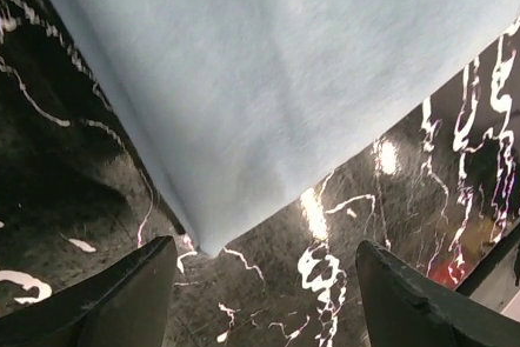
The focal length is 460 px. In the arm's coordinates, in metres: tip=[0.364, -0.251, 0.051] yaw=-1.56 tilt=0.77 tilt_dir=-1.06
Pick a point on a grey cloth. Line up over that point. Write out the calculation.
Grey cloth: pixel (258, 38)
Where the gripper would land: (236, 226)
Gap right in the picture ≈ 0.012 m
Gap up in the picture ≈ 0.062 m
Picture right, in the arm's axes = (cos(yaw), sin(yaw)) = (cos(-1.56), sin(-1.56)) = (0.011, -1.000)
Picture up, in the arm's axes = (-sin(yaw), cos(yaw)) = (1.000, 0.011)
Move = gap right × picture right + gap up × picture up = 0.012 × (0.011, -1.000) + 0.062 × (1.000, 0.011) = (0.062, -0.011) m
Goal = tip + move = (0.364, -0.251) + (0.062, -0.011) = (0.426, -0.262) m
Distance to move = √(0.062² + (-0.011)²) = 0.063 m
Lined up before the move (within 0.02 m)? 0.063 ≥ 0.02, so no
